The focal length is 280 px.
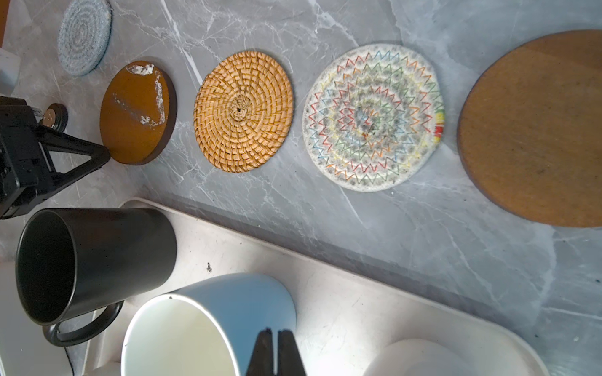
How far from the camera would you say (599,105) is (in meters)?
0.17

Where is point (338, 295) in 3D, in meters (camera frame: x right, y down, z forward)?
(0.028, 0.078, 0.224)

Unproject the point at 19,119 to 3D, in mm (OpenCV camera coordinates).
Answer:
(-229, -52, 213)

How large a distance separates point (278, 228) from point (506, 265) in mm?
162

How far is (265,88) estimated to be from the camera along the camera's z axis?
0.833 ft

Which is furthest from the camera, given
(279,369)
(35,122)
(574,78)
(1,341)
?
(1,341)

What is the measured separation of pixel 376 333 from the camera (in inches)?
8.42

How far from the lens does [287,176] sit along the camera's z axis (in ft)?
0.81

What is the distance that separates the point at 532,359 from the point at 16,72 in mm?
452

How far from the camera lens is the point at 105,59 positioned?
1.112 ft

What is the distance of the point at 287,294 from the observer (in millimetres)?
229

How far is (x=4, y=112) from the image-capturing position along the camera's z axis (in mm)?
206

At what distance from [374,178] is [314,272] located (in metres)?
0.08

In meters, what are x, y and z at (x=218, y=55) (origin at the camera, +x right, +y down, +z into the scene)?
(-0.084, -0.126, 0.280)

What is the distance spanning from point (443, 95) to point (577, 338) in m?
0.16

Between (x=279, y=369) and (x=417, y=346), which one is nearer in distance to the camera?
(x=279, y=369)

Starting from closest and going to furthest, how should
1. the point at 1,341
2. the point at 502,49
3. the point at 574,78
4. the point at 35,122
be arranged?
1. the point at 574,78
2. the point at 502,49
3. the point at 35,122
4. the point at 1,341

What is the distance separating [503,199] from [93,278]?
286 millimetres

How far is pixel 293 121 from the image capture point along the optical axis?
0.25m

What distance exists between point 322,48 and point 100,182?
29.6 centimetres

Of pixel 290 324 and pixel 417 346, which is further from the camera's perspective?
pixel 290 324

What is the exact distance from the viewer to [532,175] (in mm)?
183

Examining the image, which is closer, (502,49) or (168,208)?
(502,49)
